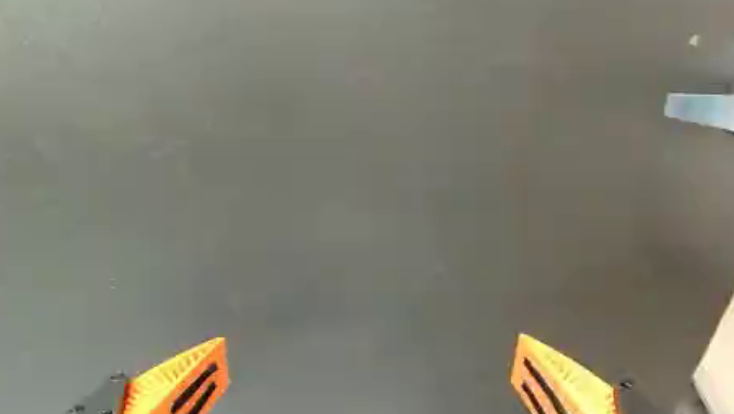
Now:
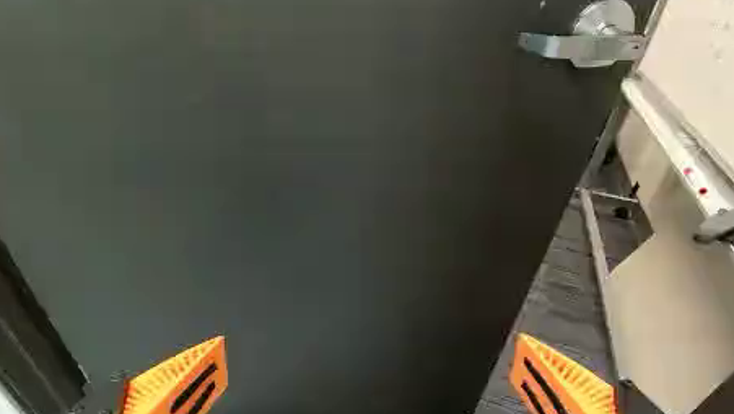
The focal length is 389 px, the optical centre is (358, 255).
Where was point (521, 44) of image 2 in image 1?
[672, 112]
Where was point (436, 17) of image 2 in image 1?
[518, 92]
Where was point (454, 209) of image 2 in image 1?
hidden
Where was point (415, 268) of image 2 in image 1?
out of view
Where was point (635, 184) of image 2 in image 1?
hidden
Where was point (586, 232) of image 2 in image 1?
hidden
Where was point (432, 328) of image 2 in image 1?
out of view
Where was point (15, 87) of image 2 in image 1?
out of view
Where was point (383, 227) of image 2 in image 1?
out of view
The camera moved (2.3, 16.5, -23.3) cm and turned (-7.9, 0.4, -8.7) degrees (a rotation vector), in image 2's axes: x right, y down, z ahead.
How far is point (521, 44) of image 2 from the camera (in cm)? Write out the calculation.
Match in image 1: (672, 112)
Lens distortion: small
Corrected for the turn = (672, 112) rotated by (7.9, -0.4, 8.7) degrees = (707, 102)
Parallax in x = 707 - 521 = 186 px
Pixels from centre = 707 - 358 = 349 px
Depth = (focal length · move right - pixels from centre · move ahead) / parallax = (389 · 2.3 - 349 · (-23.3)) / 186 = (894.7 - (-8131.7)) / 186 = 9026.4 / 186 = 48.5 cm
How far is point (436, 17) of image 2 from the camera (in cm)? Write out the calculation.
Match in image 1: (518, 92)
Lens distortion: small
Corrected for the turn = (518, 92) rotated by (7.9, -0.4, 8.7) degrees = (554, 54)
Parallax in x = 554 - 436 = 118 px
Pixels from centre = 554 - 358 = 196 px
Depth = (focal length · move right - pixels from centre · move ahead) / parallax = (389 · 2.3 - 196 · (-23.3)) / 118 = (894.7 - (-4566.8)) / 118 = 5461.5 / 118 = 46.3 cm
